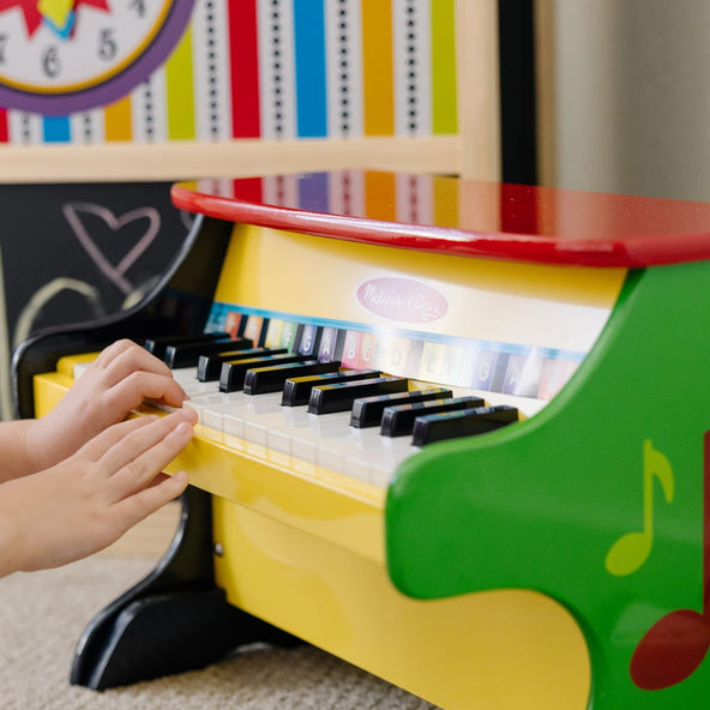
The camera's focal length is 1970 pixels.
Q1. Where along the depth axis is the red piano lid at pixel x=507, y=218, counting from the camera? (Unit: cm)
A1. 99 cm

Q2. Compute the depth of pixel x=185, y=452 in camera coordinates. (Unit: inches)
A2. 40 in

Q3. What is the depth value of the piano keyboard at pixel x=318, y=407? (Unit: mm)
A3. 977 mm

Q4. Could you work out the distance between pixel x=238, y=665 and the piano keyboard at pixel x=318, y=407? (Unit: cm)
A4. 36 cm

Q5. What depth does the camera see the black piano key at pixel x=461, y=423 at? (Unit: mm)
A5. 921 mm

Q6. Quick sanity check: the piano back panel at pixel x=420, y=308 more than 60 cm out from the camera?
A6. yes

